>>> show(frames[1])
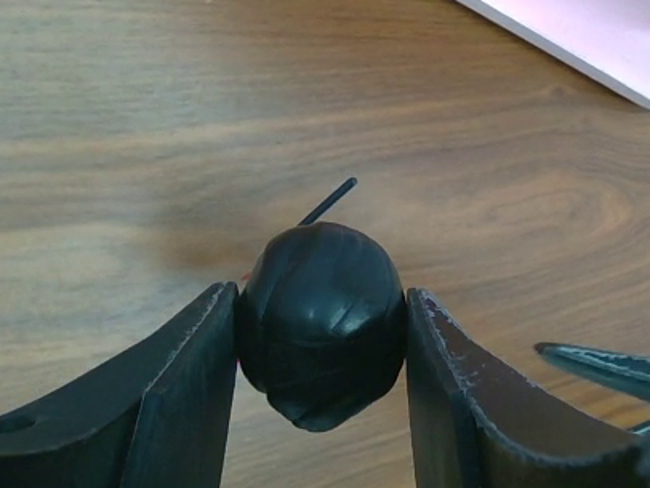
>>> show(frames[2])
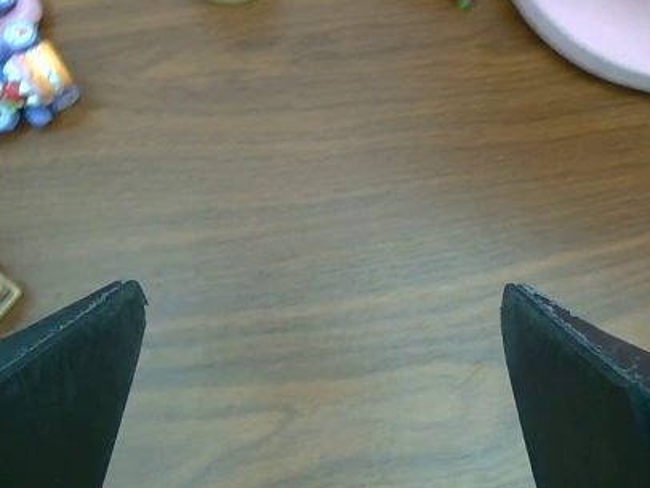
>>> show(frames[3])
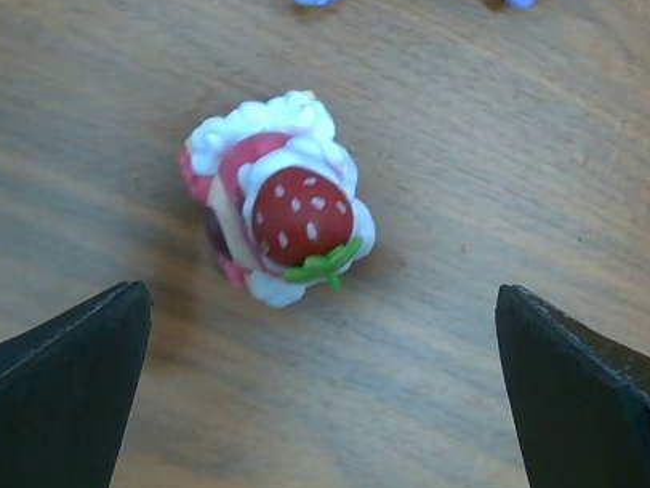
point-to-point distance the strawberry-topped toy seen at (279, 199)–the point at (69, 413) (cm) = 5.3
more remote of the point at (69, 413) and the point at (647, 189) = point at (647, 189)
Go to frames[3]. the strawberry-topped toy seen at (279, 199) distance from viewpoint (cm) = 12.4
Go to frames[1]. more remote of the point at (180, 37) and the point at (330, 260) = point at (180, 37)
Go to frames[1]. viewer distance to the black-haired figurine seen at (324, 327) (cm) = 12.8
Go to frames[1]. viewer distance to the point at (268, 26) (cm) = 30.3
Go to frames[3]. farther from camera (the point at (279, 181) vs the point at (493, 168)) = point at (493, 168)
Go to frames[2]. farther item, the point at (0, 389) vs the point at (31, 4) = point at (31, 4)
